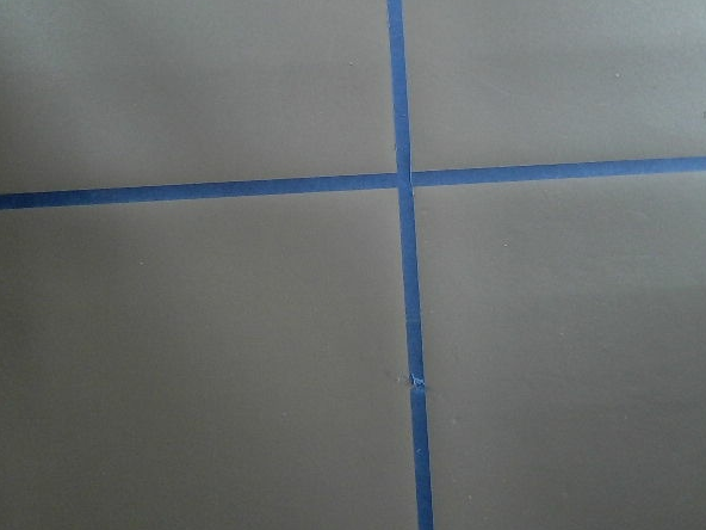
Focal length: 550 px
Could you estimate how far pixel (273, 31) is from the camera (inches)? 14.4 in
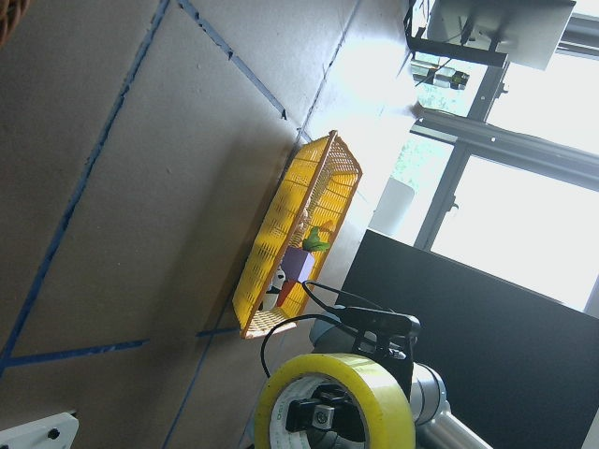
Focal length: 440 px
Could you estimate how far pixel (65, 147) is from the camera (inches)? 15.1 in
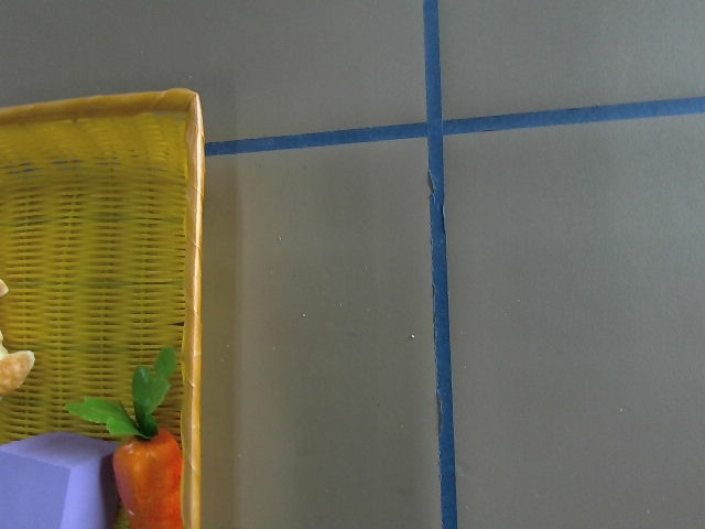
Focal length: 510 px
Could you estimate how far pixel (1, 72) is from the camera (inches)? 16.5 in
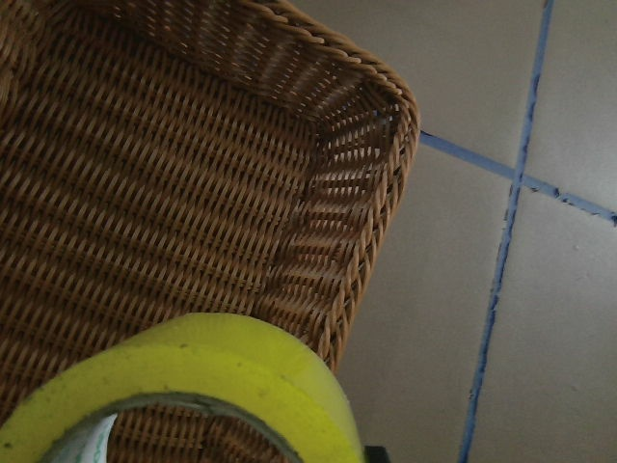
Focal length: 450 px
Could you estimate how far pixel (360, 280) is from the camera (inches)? 10.1 in
